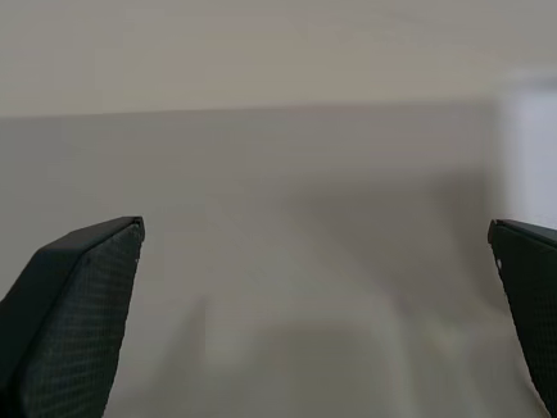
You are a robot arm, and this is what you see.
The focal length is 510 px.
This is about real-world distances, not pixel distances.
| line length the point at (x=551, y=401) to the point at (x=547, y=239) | 3 centimetres. |
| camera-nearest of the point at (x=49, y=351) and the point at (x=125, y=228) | The point at (x=49, y=351). |
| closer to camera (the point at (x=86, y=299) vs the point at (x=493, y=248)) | The point at (x=86, y=299). |
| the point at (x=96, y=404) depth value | 8 centimetres. |
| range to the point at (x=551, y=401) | 8 centimetres. |
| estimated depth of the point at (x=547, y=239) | 8 centimetres. |
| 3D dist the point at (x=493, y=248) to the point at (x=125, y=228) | 7 centimetres. |
